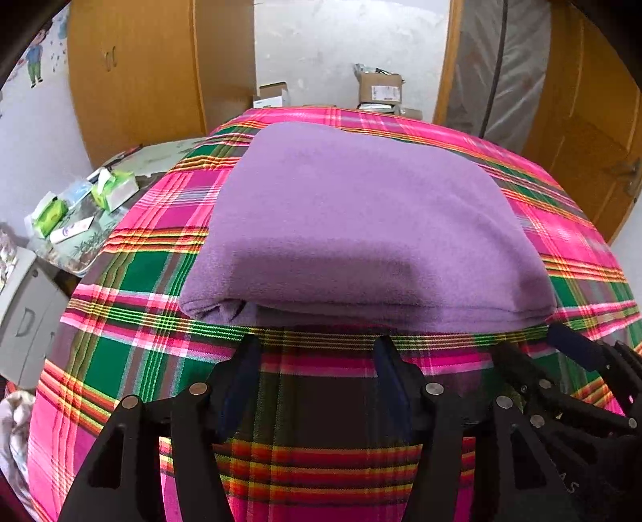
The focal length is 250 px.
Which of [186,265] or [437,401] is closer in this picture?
[437,401]

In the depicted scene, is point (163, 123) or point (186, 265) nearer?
point (186, 265)

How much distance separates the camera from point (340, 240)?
11.6cm

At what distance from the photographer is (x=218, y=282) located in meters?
0.10

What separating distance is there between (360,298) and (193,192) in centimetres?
19.7

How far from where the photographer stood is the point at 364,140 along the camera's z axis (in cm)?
19.6

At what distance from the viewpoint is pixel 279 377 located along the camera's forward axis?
0.386ft

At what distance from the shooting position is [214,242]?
11.1 cm

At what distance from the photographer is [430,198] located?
0.504 feet

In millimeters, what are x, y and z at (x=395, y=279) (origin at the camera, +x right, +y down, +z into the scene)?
(35, 1, 113)

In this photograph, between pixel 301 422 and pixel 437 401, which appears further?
pixel 301 422

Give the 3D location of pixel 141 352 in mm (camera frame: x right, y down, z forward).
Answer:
(-110, 47, 118)

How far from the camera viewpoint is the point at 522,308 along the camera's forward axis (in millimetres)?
122

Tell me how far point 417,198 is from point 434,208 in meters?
0.01

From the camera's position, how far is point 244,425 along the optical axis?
3.96 inches

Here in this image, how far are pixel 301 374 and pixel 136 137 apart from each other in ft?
3.69

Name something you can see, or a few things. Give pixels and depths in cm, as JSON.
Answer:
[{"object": "purple fleece cloth", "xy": [361, 224], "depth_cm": 12.5}]

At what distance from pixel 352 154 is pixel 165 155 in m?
0.71
